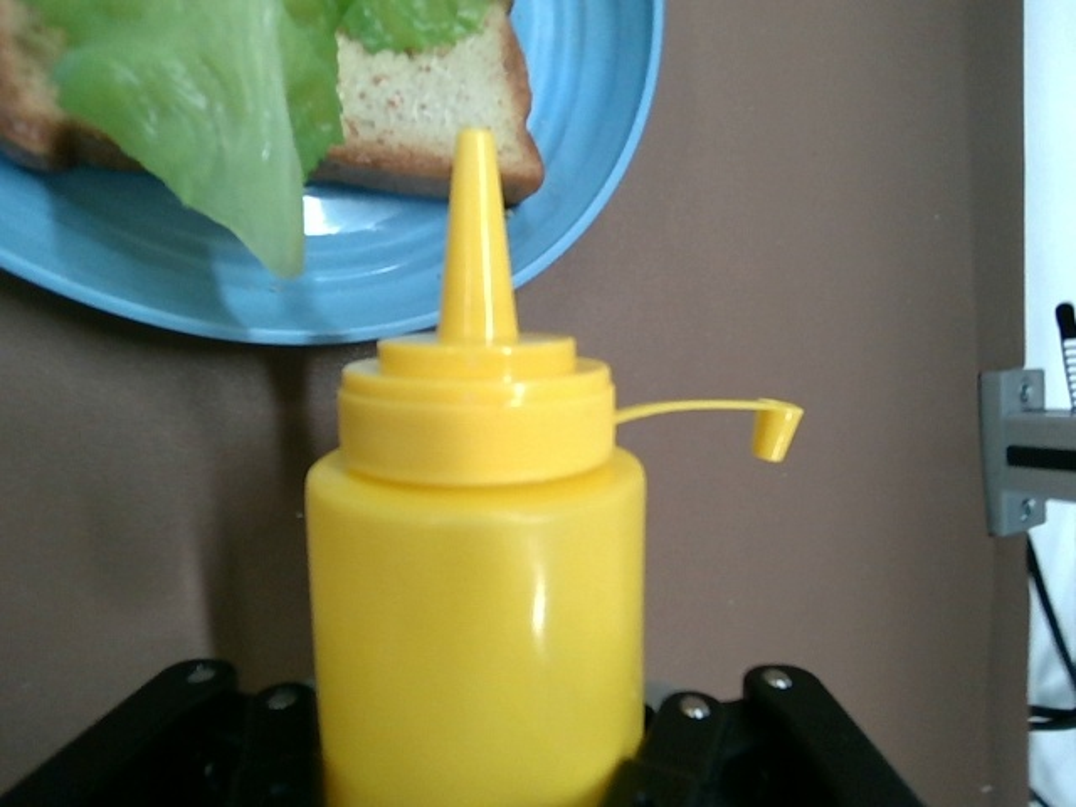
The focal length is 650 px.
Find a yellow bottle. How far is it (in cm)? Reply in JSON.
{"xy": [476, 500], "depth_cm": 8.1}
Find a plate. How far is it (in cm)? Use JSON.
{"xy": [106, 239], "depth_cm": 13.6}
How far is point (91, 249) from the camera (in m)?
0.13
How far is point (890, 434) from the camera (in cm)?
28.7
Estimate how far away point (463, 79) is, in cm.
16.3
